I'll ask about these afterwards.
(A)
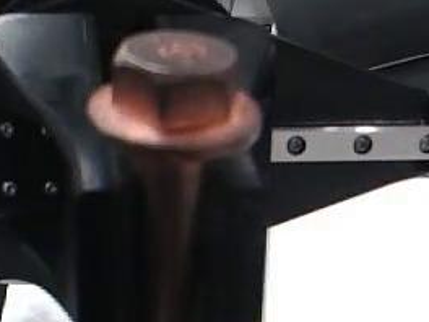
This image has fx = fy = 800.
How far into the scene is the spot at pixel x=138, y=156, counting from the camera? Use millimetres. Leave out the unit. 92
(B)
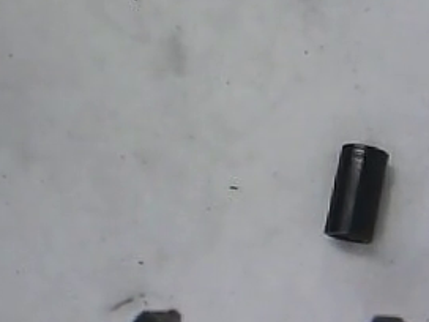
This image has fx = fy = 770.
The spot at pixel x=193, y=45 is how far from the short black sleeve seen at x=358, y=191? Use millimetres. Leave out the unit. 94
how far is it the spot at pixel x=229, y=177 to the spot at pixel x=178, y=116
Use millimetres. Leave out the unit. 33
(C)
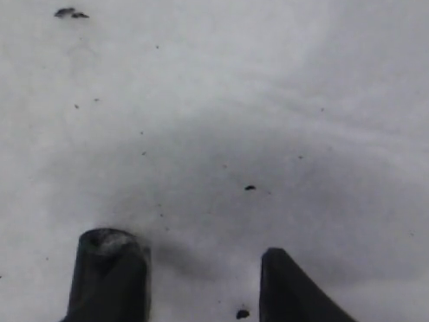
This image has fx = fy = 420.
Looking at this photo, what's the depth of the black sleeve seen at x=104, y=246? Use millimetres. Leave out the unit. 120
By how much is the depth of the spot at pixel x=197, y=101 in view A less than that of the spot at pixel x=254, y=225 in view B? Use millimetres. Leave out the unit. 207
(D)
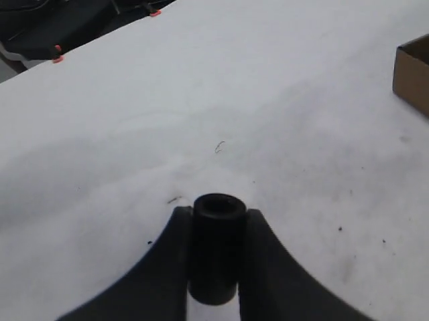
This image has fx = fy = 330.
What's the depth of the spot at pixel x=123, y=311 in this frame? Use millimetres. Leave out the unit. 63
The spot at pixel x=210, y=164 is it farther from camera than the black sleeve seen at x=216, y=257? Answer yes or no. yes
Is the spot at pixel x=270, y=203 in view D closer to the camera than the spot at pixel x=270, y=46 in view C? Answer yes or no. no
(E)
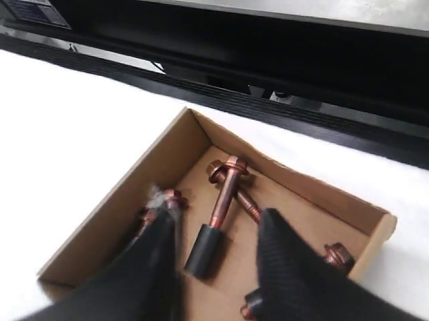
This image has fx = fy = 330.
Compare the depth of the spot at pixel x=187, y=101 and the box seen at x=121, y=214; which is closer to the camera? box seen at x=121, y=214
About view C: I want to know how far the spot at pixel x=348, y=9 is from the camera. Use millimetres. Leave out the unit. 130
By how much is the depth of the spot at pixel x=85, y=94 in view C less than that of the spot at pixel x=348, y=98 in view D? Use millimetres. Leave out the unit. 207
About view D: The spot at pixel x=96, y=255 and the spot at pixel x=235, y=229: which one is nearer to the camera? spot at pixel x=235, y=229
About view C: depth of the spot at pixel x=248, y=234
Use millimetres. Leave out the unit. 146
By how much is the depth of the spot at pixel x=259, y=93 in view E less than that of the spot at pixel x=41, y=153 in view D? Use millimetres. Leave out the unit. 92
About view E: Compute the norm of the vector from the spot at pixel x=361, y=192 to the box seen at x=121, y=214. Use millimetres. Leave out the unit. 166
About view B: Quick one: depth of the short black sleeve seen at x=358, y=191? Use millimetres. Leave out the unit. 277
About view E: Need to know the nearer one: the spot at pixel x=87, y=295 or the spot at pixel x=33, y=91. spot at pixel x=87, y=295
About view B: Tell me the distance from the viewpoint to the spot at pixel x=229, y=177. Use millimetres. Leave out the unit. 304
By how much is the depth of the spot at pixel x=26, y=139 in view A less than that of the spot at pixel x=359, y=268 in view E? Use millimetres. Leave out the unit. 22
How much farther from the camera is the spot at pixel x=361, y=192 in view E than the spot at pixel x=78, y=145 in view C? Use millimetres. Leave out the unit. 94
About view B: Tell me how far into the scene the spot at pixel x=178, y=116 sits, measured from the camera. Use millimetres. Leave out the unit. 313
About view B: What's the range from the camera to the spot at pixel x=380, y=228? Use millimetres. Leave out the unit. 290
